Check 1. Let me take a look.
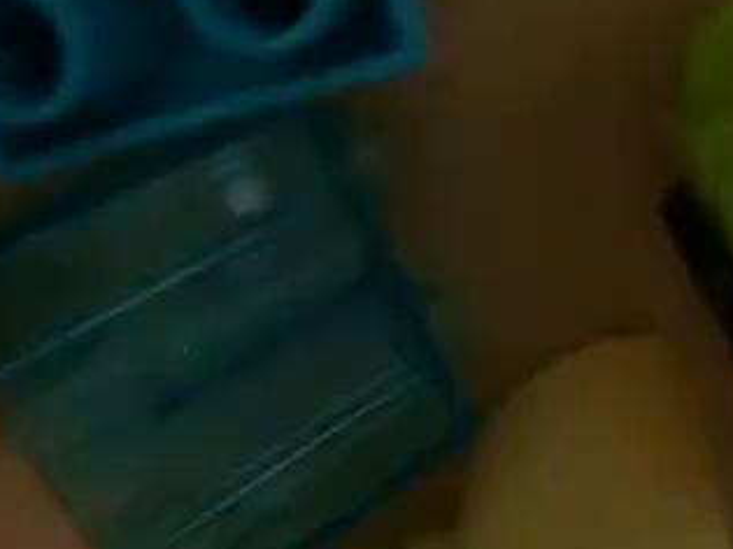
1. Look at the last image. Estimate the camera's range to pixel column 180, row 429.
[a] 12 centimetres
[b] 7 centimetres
[b] 7 centimetres
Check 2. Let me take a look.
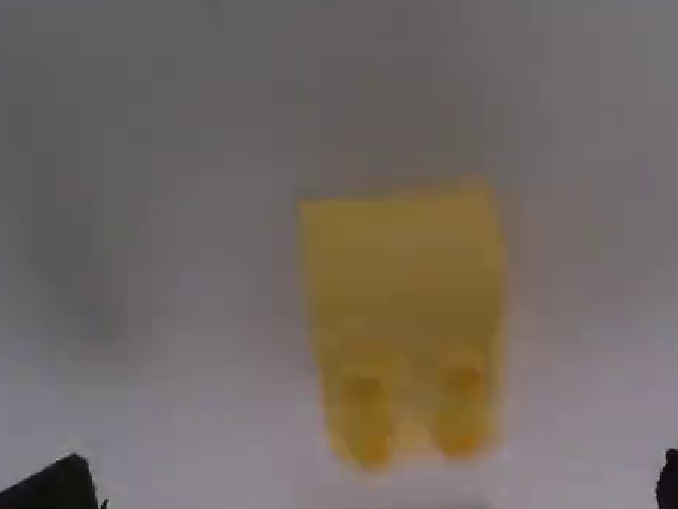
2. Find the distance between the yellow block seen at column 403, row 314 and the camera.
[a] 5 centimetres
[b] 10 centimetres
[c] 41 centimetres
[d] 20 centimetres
[b] 10 centimetres
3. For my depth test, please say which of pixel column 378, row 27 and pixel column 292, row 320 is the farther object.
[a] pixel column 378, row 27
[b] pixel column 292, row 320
[b] pixel column 292, row 320
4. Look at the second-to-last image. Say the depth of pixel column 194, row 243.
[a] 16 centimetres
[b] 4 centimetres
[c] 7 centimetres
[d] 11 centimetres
[c] 7 centimetres
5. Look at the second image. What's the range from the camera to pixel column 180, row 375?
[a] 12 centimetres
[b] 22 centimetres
[a] 12 centimetres
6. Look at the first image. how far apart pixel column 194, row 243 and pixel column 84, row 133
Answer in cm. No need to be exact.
1 centimetre
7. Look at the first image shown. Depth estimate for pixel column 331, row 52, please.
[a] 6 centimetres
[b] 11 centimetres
[a] 6 centimetres
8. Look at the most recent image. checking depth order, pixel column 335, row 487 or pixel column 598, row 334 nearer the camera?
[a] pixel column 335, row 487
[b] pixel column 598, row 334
[b] pixel column 598, row 334
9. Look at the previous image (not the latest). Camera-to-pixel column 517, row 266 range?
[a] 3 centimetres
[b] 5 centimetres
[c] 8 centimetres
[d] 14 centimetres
[c] 8 centimetres
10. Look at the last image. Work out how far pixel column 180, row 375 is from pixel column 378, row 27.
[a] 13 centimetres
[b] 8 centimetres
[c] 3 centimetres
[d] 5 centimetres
[b] 8 centimetres
